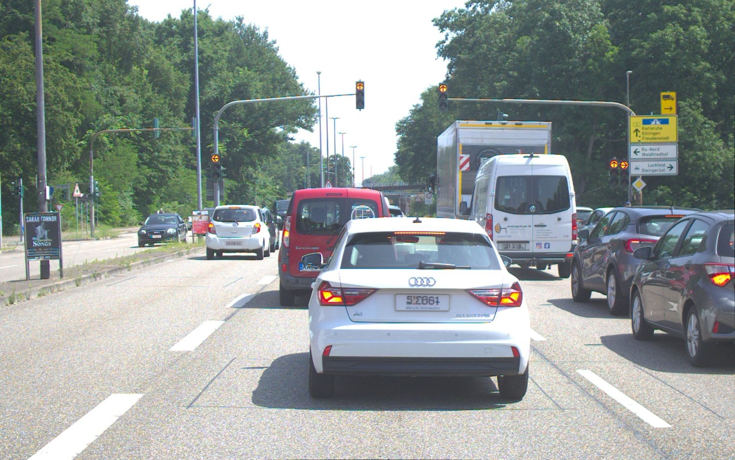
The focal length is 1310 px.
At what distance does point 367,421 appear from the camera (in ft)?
30.6

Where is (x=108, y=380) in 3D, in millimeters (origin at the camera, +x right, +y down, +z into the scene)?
(-2201, 1324, 11270)

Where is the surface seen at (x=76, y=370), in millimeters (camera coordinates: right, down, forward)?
(-2633, 1314, 11968)

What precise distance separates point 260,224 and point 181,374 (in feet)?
81.5

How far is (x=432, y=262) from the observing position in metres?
9.71

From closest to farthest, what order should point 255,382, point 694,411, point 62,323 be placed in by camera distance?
point 694,411
point 255,382
point 62,323

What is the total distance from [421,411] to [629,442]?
1.77m

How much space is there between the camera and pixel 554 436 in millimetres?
8807

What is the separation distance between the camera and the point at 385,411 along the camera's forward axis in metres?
9.78

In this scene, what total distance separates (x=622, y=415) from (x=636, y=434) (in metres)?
0.78

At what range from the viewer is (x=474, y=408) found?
390 inches

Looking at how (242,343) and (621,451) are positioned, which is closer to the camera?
(621,451)

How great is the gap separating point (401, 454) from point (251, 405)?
2.17m

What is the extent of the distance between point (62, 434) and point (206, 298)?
12520mm

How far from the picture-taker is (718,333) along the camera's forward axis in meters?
12.1

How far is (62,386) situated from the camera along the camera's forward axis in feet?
35.5

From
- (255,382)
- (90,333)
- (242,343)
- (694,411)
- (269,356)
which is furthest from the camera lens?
(90,333)

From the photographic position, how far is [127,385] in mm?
10968

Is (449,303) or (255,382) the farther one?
(255,382)

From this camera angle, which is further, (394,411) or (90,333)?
(90,333)

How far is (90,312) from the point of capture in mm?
18209

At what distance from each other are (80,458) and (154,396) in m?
2.56

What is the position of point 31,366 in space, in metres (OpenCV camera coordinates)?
(-3.10, 1.30, 12.16)
